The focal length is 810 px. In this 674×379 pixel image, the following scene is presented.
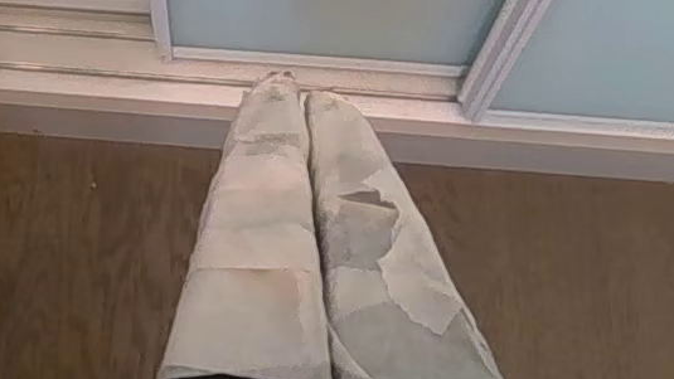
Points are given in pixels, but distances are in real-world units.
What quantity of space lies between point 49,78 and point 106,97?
0.054 m

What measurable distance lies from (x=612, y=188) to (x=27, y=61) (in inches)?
21.83

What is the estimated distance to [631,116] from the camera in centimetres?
72.5

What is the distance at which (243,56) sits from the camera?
0.702 metres

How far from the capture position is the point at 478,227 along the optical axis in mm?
764

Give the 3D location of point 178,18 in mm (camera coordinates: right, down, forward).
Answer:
(-132, -141, 651)

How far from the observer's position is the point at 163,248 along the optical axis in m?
0.712

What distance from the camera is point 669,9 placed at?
0.590 metres

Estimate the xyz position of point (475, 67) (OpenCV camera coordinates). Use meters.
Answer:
(0.110, -0.100, 0.680)

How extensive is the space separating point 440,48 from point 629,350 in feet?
1.008

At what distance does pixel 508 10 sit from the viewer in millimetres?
603

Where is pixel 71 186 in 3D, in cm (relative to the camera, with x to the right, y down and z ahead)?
(-24.6, -0.2, 72.1)

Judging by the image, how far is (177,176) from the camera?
74.0 cm

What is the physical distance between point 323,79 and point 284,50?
50 millimetres

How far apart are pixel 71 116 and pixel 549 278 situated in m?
0.454

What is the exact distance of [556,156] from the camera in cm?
78.3

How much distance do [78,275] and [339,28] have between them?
310mm

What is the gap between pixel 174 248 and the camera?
714 mm
